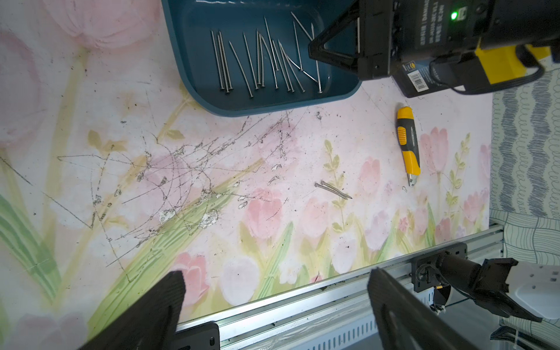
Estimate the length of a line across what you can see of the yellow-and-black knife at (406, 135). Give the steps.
True size ~ 15.5 cm
Opposite edges: (402, 107), (414, 184)
Apparent size = sqrt((414 - 402)**2 + (184 - 107)**2) = 78 px
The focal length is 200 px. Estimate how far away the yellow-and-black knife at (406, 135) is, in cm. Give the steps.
Distance from the camera = focal length * true size / apparent size = 200 * 15.5 / 78 = 39.7 cm
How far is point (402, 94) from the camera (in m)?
0.405
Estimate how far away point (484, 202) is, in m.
0.547
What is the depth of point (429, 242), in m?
0.458
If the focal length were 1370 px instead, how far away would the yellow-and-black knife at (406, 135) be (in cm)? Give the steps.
Distance from the camera = focal length * true size / apparent size = 1370 * 15.5 / 78 = 272.2 cm
